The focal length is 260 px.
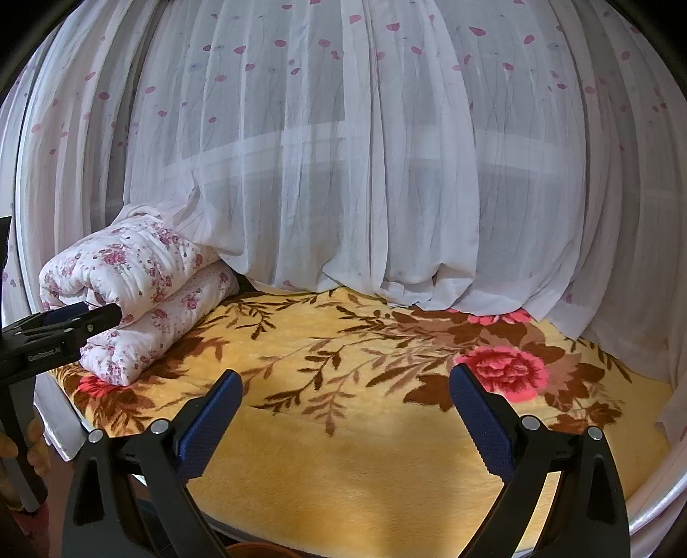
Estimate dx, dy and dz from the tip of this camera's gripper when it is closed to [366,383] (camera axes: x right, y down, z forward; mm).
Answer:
(37, 117, 328)

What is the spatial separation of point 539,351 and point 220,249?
853mm

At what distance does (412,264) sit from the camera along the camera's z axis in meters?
0.673

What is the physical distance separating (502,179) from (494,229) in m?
0.140

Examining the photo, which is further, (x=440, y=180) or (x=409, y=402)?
(x=440, y=180)

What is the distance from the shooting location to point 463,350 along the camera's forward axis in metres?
0.517

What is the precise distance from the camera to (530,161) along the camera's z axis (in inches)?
19.82

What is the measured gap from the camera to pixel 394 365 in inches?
19.27

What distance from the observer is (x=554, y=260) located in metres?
0.538

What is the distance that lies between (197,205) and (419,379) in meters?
0.710

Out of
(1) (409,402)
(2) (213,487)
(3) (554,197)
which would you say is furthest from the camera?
(3) (554,197)

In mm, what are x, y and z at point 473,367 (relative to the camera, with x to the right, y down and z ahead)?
(249, 136, 460)

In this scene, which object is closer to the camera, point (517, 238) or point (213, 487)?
point (213, 487)

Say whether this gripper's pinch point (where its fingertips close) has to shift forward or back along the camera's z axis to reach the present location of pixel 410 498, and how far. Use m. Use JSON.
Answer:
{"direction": "forward", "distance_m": 0.095}

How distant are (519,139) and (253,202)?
2.458ft

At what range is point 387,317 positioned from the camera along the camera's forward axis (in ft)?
2.211

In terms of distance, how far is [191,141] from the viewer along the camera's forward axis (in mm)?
608

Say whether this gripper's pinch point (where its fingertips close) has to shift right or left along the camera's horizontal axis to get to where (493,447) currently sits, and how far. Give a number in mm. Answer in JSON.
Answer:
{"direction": "right", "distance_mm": 48}

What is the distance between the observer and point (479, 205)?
1.799 ft

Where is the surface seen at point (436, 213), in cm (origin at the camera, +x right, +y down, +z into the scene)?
(22.4, -21.1, 60.7)

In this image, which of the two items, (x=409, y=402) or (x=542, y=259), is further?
(x=542, y=259)

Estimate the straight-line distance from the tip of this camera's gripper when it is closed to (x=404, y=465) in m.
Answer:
0.235

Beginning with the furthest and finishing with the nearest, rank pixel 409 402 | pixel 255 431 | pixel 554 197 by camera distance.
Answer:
1. pixel 554 197
2. pixel 409 402
3. pixel 255 431

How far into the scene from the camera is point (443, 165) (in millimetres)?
563

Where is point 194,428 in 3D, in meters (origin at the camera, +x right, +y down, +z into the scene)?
(-0.049, 0.042, 0.068)

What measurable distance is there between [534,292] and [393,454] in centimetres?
58.1

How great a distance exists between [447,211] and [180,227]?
2.251 ft
